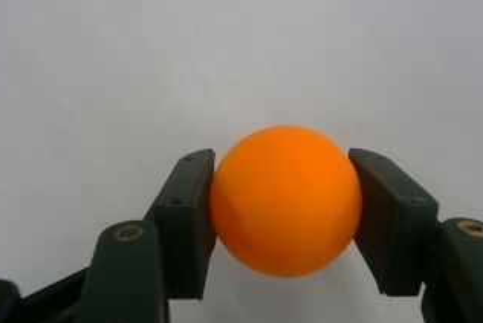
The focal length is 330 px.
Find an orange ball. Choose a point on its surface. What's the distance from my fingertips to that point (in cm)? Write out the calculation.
Where the fingertips would meet: pixel (283, 209), depth ≈ 11.2 cm
Orange ball: pixel (286, 195), depth ≈ 8.5 cm
Forward = object depth − fingertip depth = 8.5 − 11.2 = -2.7 cm
Right of the fingertips ≈ -0.1 cm
Down from the fingertips ≈ -0.6 cm
Distance = √(forward² + right² + down²) = √((-2.7)² + (-0.1)² + (-0.6)²) = 2.8 cm
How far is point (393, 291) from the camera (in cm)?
8.4
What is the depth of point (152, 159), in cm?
15.2
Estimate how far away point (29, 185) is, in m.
0.155
